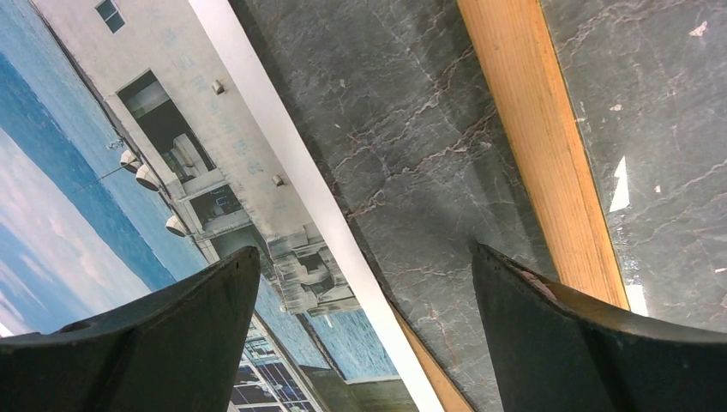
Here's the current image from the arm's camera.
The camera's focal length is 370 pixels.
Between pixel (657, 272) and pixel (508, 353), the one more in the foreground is pixel (508, 353).
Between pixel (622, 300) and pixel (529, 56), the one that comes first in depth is pixel (529, 56).
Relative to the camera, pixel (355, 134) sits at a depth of 6 inches.
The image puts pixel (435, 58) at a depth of 5 inches.
